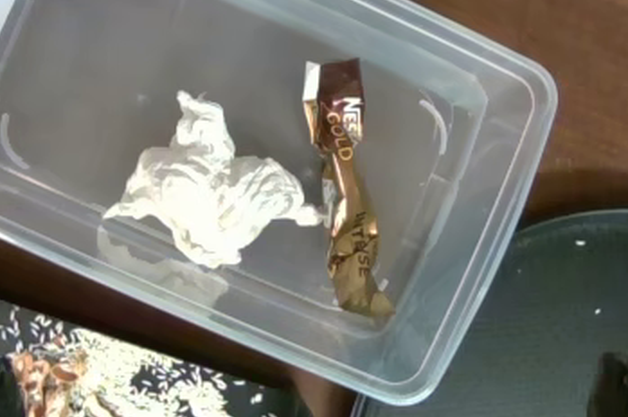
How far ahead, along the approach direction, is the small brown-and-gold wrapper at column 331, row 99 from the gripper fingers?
26.4 centimetres in the pointing direction.
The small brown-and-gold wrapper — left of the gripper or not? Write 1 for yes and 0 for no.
0
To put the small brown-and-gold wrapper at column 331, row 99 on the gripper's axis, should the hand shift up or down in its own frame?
Move down.
